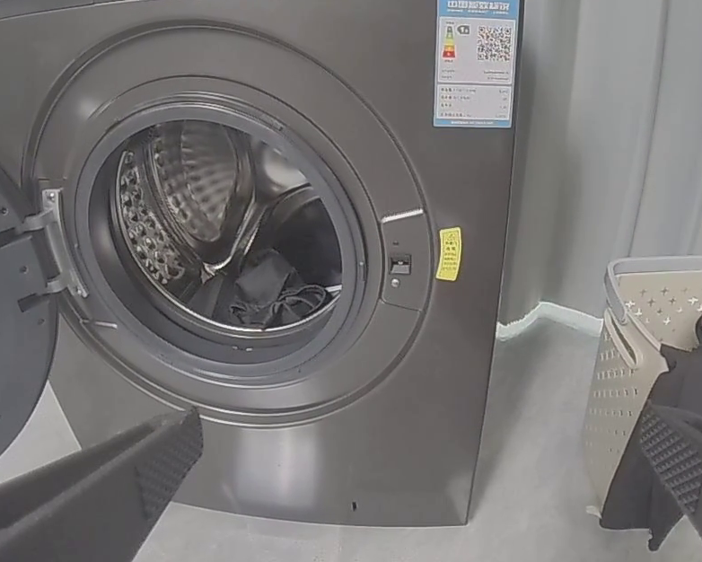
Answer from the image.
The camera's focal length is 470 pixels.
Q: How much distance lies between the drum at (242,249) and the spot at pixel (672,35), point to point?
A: Approx. 38.7 in
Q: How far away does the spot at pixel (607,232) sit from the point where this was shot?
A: Approx. 38.4 in
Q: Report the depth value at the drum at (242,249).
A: Approx. 31.5 in
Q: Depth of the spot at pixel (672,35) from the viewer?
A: Approx. 29.7 in
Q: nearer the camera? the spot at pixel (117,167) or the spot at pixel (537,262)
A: The spot at pixel (117,167)
